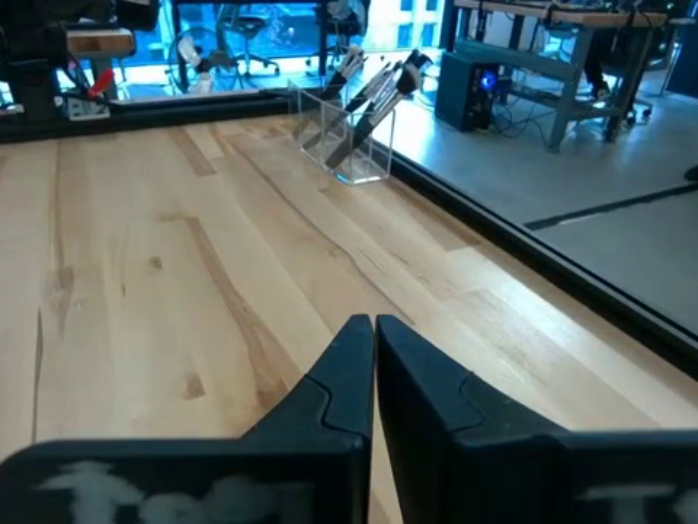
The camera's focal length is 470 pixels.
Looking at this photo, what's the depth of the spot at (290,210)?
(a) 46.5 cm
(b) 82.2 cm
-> a
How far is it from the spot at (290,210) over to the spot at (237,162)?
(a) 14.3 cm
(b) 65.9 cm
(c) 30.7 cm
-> a
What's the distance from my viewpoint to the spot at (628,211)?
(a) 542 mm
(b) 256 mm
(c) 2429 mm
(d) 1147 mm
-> c
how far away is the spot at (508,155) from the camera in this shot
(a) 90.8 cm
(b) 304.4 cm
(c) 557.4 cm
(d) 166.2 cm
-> b
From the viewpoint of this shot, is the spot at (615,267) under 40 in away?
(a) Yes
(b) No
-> b
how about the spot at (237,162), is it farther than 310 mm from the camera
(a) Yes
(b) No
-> a
